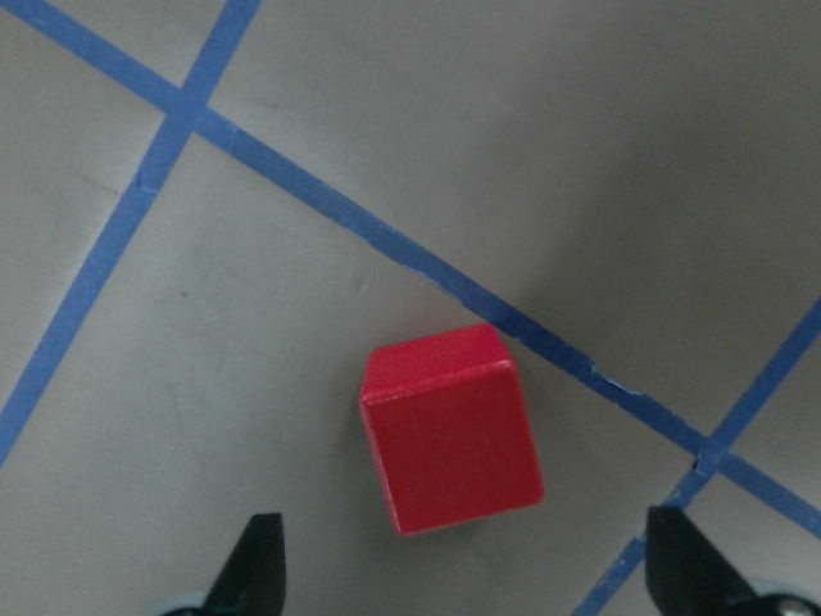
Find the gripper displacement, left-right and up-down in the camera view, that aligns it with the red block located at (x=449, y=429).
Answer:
Left 0.002 metres, up 0.019 metres.
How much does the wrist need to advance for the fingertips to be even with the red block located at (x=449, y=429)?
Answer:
0.024 metres.
